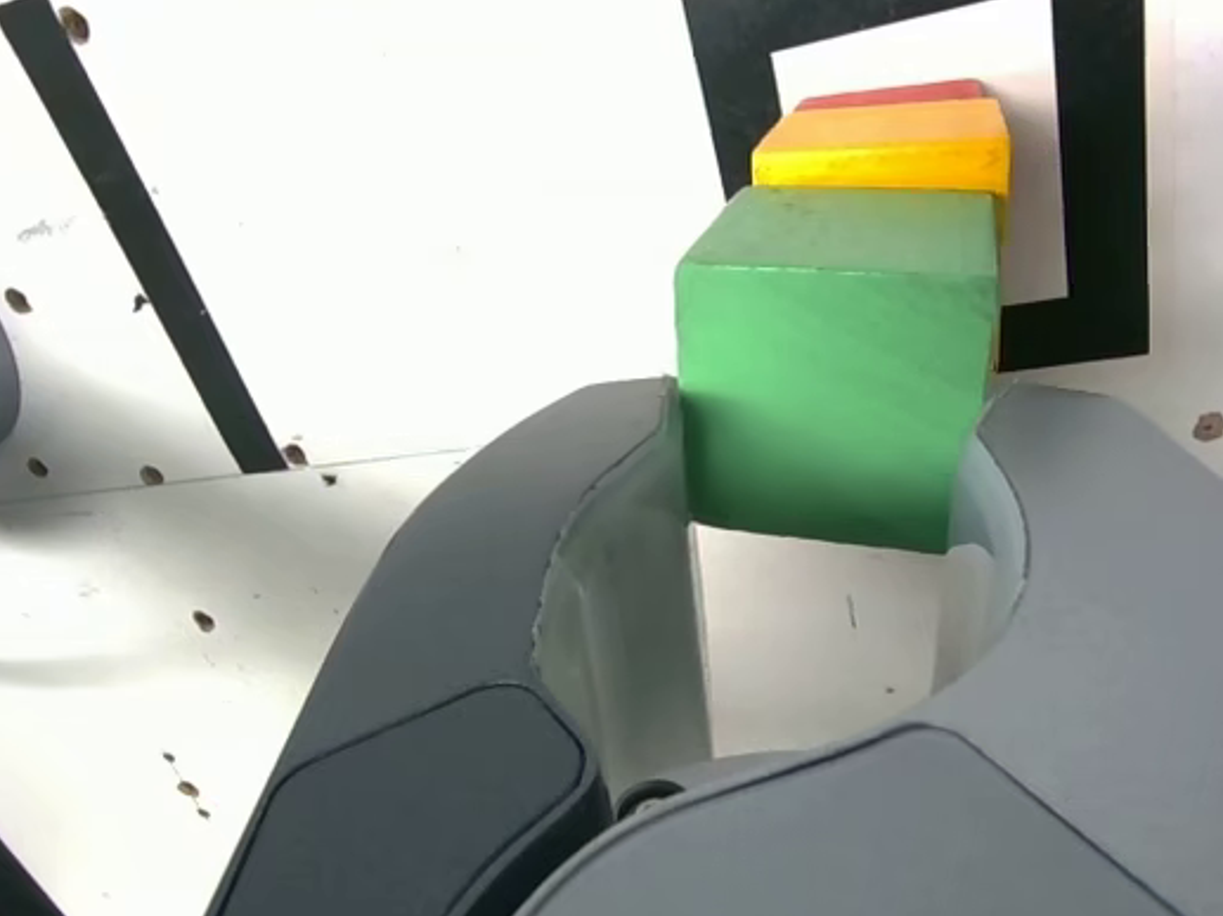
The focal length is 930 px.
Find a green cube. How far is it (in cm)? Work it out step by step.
Position in the image: (838, 308)
Opposite edges: (679, 364), (987, 372)
Size in the image = sqrt((987 - 679)^2 + (372 - 364)^2) = 308 px
True size ≈ 3.6 cm
Distance from the camera = focal length * true size / size in the image = 930 * 3.6 / 308 = 10.9 cm
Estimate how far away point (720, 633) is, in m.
0.308
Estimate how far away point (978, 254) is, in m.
0.108
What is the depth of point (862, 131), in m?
0.154
